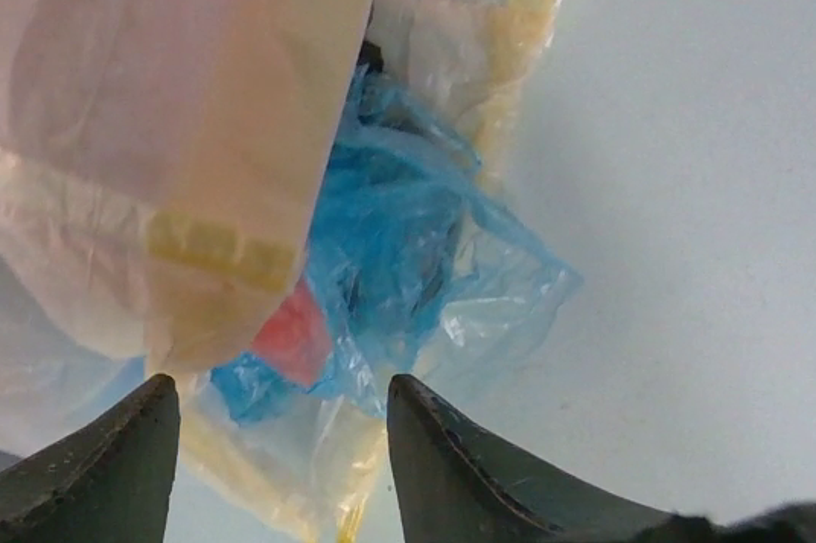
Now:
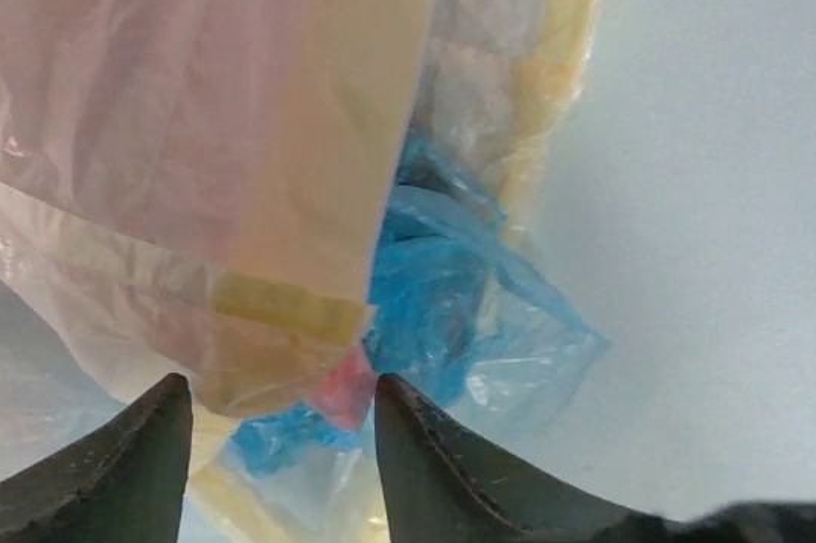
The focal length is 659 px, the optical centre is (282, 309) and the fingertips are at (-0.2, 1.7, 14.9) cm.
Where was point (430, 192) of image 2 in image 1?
[405, 134]
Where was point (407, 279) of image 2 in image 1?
[382, 218]
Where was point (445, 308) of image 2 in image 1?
[419, 245]
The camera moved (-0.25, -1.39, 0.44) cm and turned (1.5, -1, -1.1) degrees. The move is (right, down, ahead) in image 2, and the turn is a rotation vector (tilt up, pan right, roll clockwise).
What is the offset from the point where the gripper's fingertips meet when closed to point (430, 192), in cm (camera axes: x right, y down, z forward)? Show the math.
Same point in image 1: (405, 134)
Lens distortion: small
With the camera's turn undone = (405, 134) rotated by (-1.5, 1, 1.1) degrees = (419, 154)
Disparity in y = 154 - 192 = -38 px
Pixels from centre = 154 - 309 = -155 px
Depth = (focal length * move down - pixels from centre * move ahead) / disparity = (659 * (-1.39) - (-155) * 0.44) / (-38) = (-916.01 - (-68.2)) / (-38) = -847.81 / (-38) = 22.3 cm
Right of the camera = (x - centre x) * depth / focal length = (430 - 282) * 22.3 / 659 = 5.0 cm
Down from the camera = (y - centre y) * depth / focal length = (192 - 309) * 22.3 / 659 = -4.0 cm
Offset = (right, down, depth) - fingertips = (5.0, -4.0, 22.3) - (-0.2, 1.7, 14.9) = (5.2, -5.7, 7.4) cm
Would the fingertips close on that exact spot? no
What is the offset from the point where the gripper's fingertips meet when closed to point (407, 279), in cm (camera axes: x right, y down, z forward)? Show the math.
Same point in image 1: (382, 218)
Lens distortion: small
With the camera's turn undone = (382, 218) rotated by (-1.5, 1, 1.1) degrees = (395, 237)
Disparity in y = 237 - 279 = -42 px
Pixels from centre = 237 - 309 = -72 px
Depth = (focal length * move down - pixels from centre * move ahead) / disparity = (659 * (-1.39) - (-72) * 0.44) / (-42) = (-916.01 - (-31.68)) / (-42) = -884.33 / (-42) = 21.1 cm
Right of the camera = (x - centre x) * depth / focal length = (407 - 282) * 21.1 / 659 = 4.0 cm
Down from the camera = (y - centre y) * depth / focal length = (279 - 309) * 21.1 / 659 = -1.0 cm
Offset = (right, down, depth) - fingertips = (4.0, -1.0, 21.1) - (-0.2, 1.7, 14.9) = (4.2, -2.7, 6.2) cm
Would the fingertips close on that exact spot? no
